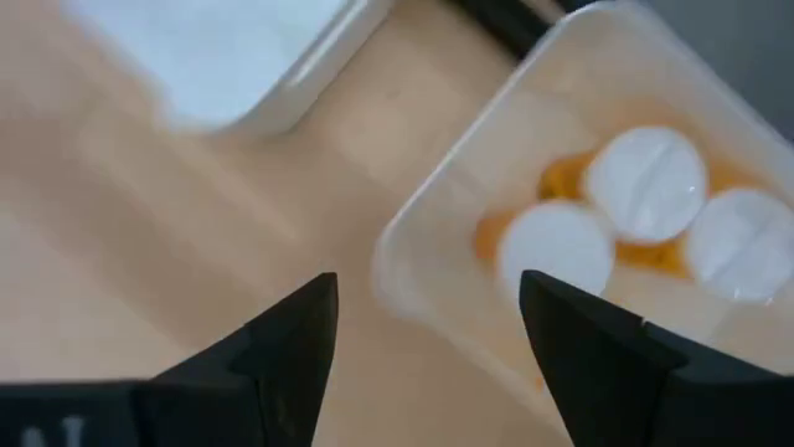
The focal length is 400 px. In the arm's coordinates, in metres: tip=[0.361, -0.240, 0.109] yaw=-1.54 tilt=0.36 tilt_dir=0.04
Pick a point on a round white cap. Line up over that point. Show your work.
Round white cap: pixel (558, 242)
Spot straight below the gripper: (416, 258)
Gap right in the picture: about 0.052 m
Gap up in the picture: about 0.011 m
Picture right, in the arm's axes = (cos(yaw), sin(yaw)) = (cos(-1.54), sin(-1.54)) = (0.031, -1.000)
Picture up, in the arm's axes = (-sin(yaw), cos(yaw)) = (1.000, 0.031)
Move = gap right * picture right + gap up * picture up = 0.052 * (0.031, -1.000) + 0.011 * (1.000, 0.031) = (0.013, -0.052) m
Goal = tip + move = (0.361, -0.240) + (0.013, -0.052) = (0.374, -0.292) m
Length of the move = sqrt(0.013^2 + (-0.052)^2) = 0.054 m
Lined up to begin with (within 0.02 m)? 0.054 >= 0.02, so no
